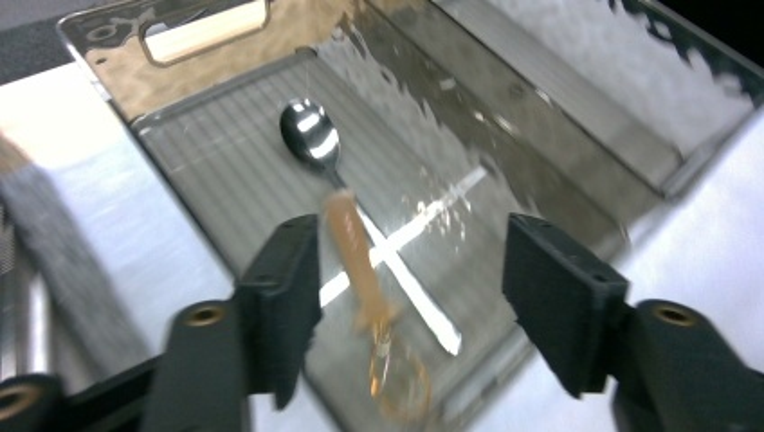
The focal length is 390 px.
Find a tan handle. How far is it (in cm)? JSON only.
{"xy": [346, 225], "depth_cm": 24.4}
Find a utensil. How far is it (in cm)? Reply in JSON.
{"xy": [309, 130], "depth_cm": 24.7}
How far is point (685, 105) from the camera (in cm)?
29.8
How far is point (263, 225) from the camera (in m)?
0.239
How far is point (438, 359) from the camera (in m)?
0.217
